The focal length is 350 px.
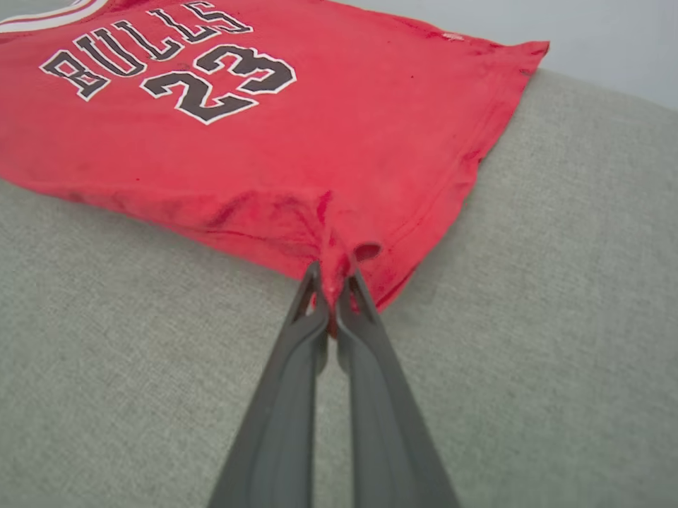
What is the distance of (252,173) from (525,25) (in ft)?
1.414

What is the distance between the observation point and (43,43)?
0.865 feet

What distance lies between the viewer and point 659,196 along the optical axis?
0.205 metres

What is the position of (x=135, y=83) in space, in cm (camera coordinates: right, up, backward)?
(-14.7, 12.4, -23.9)

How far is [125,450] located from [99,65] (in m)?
0.269

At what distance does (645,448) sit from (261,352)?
0.167m

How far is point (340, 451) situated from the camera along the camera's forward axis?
5.50 inches

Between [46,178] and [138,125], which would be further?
[138,125]

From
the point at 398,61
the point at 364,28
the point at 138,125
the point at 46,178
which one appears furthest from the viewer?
the point at 364,28

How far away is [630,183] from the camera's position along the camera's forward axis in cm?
20.9

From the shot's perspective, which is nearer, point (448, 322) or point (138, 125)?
point (448, 322)

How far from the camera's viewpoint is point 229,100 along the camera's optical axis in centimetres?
23.1

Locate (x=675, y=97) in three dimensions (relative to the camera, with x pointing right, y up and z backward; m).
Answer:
(0.400, 0.186, -0.399)

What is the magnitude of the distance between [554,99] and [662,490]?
24.3 centimetres

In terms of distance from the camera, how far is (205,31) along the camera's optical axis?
0.923ft

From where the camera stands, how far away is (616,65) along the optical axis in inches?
15.96

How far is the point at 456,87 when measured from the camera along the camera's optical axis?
0.251 metres

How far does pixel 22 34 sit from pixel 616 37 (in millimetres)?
607

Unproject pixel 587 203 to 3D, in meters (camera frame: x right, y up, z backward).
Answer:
(0.143, 0.029, -0.199)

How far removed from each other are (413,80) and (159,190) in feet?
0.632

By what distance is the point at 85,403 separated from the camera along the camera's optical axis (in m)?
0.148

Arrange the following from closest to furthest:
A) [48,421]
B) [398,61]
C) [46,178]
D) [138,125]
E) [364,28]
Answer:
[48,421]
[46,178]
[138,125]
[398,61]
[364,28]

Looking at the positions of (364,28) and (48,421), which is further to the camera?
(364,28)
